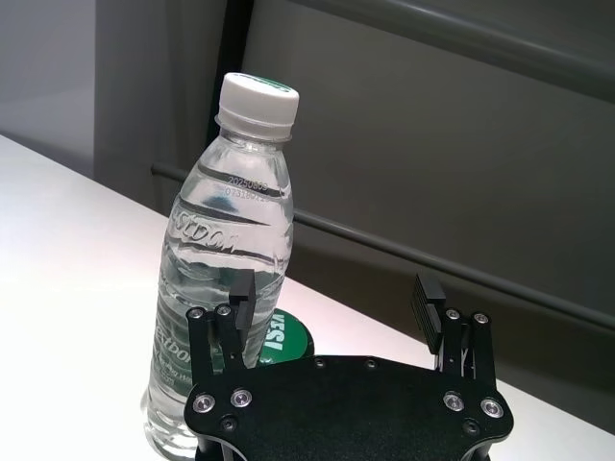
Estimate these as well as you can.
How far back from the lens is point column 68, row 87? (in centimeters) Just the number.

49.7

Quick one: point column 280, row 179 or point column 553, row 353, which is farther out from the camera?

point column 553, row 353

how far point column 203, row 143 from point column 68, row 87
(in centimeters) Just the number.

38.5

Compute the depth of point column 97, row 216 in camera coordinates. (in centimeters) Just the number.

44.1

Tell me the distance from the viewpoint to point column 561, row 68. (in centimeters) Just the number.

49.3

